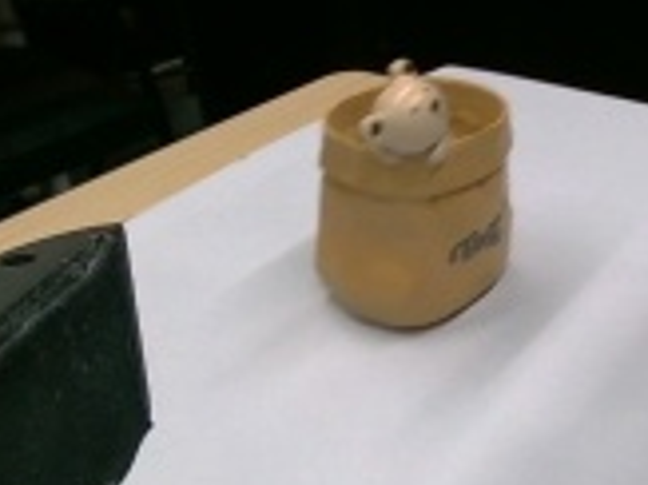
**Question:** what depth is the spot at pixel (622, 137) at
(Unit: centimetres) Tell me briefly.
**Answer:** It's about 48.1 cm away.

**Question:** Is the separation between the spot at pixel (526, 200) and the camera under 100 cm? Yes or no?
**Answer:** yes

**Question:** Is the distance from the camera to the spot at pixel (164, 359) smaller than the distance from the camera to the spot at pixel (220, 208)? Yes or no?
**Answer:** yes

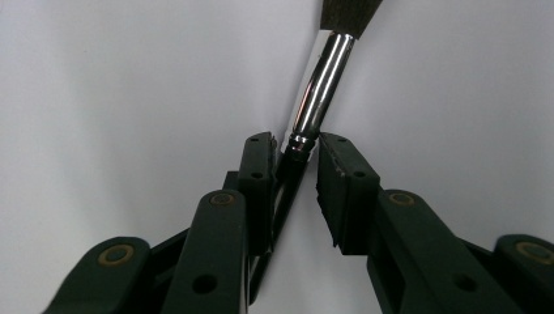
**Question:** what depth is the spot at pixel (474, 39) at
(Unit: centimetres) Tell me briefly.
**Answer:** It's about 10.4 cm away.

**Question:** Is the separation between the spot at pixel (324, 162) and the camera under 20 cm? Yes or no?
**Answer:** yes

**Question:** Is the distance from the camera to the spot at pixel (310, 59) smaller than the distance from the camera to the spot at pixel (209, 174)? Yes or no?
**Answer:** yes

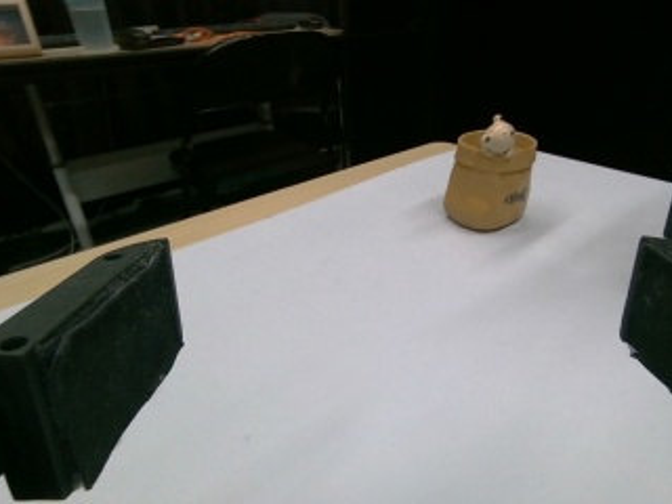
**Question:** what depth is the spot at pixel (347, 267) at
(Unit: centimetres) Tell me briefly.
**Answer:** It's about 38.9 cm away.

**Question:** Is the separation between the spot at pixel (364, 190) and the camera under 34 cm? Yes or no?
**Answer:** no

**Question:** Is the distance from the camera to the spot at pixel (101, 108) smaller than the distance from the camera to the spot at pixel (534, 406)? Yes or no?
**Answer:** no

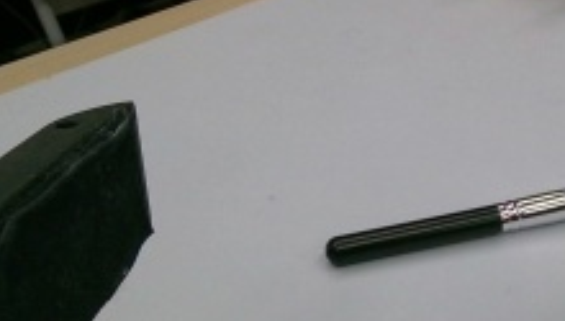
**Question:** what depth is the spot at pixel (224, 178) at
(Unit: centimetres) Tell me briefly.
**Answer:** It's about 29.8 cm away.

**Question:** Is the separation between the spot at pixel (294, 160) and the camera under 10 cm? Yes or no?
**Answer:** no

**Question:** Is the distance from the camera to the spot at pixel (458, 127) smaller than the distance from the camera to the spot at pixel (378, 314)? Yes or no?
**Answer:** no

